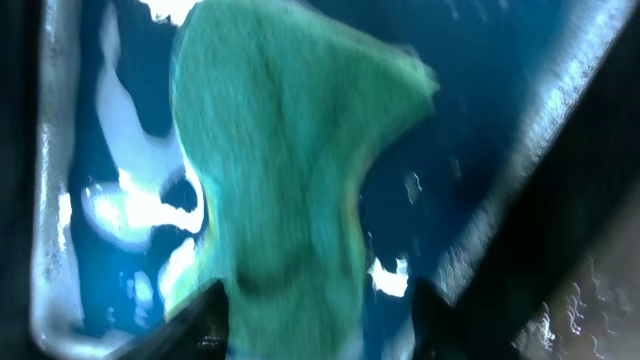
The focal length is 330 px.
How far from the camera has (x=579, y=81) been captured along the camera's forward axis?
11.3 cm

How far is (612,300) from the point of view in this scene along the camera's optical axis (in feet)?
0.521

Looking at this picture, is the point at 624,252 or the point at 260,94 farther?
the point at 624,252

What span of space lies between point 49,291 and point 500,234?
190 millimetres

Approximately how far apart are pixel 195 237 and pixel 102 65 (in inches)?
2.67

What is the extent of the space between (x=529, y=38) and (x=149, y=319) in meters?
0.185

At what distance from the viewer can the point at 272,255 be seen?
116mm

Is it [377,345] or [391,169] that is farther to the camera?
[377,345]

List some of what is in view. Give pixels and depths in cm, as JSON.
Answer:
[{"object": "soft green sponge", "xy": [290, 180], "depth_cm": 11.0}]

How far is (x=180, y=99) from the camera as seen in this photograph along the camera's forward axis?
0.105 m

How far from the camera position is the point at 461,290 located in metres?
0.143

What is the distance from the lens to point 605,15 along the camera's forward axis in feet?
0.347

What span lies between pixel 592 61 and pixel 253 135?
0.390 ft

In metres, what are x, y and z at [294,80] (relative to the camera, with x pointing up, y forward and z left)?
(0.031, 0.101, 0.008)

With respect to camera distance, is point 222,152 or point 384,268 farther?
point 384,268

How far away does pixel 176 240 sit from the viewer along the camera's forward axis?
0.422ft

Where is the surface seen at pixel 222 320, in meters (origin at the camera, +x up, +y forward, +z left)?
(-0.039, 0.091, 0.028)

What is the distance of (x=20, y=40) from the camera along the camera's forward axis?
0.100 m
